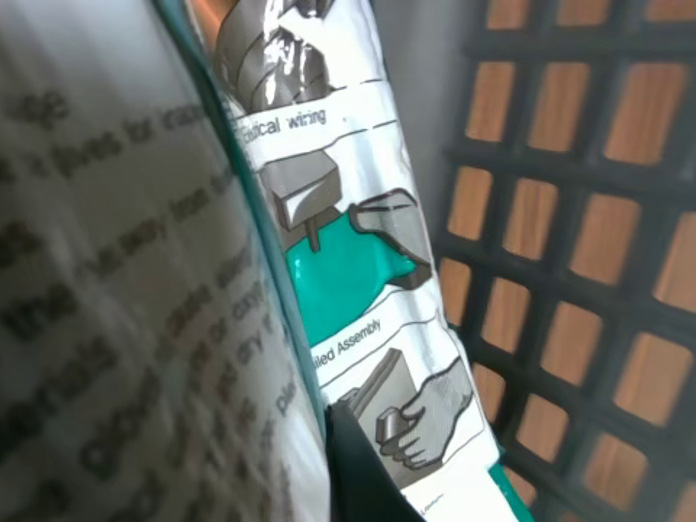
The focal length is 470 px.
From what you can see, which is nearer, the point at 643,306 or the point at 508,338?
the point at 643,306

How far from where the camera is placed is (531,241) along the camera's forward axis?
0.518ft

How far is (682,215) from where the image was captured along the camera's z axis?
0.126m

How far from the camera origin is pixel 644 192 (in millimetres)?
132

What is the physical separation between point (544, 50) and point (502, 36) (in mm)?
15

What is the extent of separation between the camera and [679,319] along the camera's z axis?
13.1 cm

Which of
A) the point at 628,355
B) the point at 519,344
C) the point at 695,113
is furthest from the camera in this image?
the point at 519,344

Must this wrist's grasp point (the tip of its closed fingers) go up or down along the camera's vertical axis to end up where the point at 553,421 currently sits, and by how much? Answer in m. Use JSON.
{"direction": "down", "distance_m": 0.019}

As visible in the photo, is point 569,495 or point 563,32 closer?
point 563,32

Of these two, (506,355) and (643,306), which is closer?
(643,306)

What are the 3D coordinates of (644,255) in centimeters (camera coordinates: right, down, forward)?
(8.0, -0.1, 13.5)

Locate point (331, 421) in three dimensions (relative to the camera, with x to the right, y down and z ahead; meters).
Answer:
(-0.003, 0.028, 0.083)

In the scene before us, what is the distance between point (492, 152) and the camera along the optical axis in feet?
0.530

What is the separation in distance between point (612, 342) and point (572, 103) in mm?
71

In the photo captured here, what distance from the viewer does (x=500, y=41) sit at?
15.2cm

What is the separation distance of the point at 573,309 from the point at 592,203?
33mm

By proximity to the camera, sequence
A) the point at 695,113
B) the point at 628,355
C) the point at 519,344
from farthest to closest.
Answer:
the point at 519,344, the point at 628,355, the point at 695,113

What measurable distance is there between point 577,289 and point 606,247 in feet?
0.052

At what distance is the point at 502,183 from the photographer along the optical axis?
0.529 ft

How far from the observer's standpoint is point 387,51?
157 mm

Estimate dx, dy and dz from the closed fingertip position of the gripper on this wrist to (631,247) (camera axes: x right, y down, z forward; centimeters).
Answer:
(8.7, -3.8, 4.2)

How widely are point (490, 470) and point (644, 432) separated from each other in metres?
0.051

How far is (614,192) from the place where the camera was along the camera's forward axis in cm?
13.7

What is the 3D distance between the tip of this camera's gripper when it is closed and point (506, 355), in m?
0.101

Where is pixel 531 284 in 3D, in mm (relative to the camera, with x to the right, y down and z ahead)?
(60, 8, 161)

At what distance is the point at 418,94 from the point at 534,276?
0.238 ft
